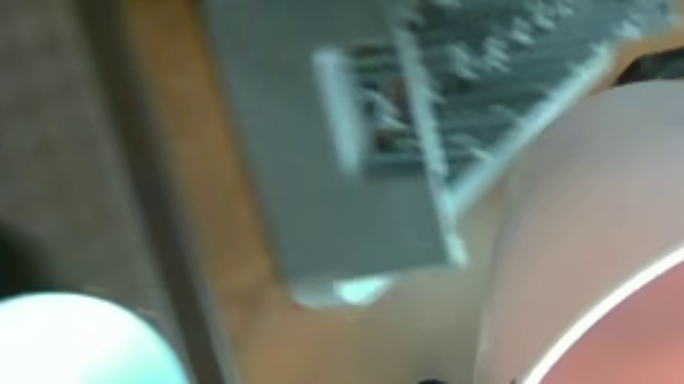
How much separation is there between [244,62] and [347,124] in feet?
0.183

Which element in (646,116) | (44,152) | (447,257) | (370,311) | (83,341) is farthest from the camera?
(370,311)

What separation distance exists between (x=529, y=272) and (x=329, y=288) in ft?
1.078

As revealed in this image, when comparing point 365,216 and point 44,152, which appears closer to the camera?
point 44,152

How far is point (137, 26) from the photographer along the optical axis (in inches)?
14.45

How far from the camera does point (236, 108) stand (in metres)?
0.403

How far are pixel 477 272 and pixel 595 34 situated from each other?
0.251 m

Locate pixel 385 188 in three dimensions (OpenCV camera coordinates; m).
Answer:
(0.021, -0.002, 0.380)

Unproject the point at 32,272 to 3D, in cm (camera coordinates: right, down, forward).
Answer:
(-11.1, 2.8, 32.3)

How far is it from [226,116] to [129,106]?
0.058 meters

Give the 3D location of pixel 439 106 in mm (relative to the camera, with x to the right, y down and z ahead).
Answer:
(64, -55, 531)

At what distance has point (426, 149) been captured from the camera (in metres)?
0.364

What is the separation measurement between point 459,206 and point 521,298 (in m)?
0.408

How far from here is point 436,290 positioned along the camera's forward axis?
55.8 centimetres

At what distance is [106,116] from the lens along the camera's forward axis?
13.78 inches

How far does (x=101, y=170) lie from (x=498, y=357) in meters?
0.285

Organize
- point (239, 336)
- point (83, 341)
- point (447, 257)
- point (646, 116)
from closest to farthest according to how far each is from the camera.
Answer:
point (646, 116) < point (83, 341) < point (447, 257) < point (239, 336)

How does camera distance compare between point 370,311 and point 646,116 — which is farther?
point 370,311

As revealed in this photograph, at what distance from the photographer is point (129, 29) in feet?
1.190

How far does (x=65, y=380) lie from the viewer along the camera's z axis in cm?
31.4

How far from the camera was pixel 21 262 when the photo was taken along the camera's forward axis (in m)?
0.320

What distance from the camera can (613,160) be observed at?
110mm

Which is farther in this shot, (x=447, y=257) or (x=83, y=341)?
(x=447, y=257)
